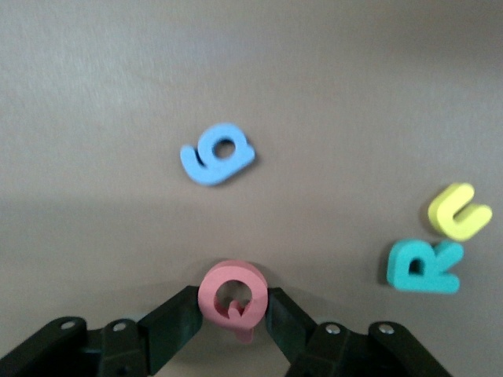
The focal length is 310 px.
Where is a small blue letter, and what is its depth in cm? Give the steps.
Location: (207, 169)
Edge pixels: (187, 174), (245, 135)
Apparent size = sqrt((245 - 187)^2 + (174 - 135)^2) = 70 px
Actual size: about 3.3 cm
Distance from the camera = focal length * actual size / apparent size = 310 * 3.3 / 70 = 14.6 cm
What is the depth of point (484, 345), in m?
0.161
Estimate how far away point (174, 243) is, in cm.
15.5
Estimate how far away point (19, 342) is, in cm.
15.8
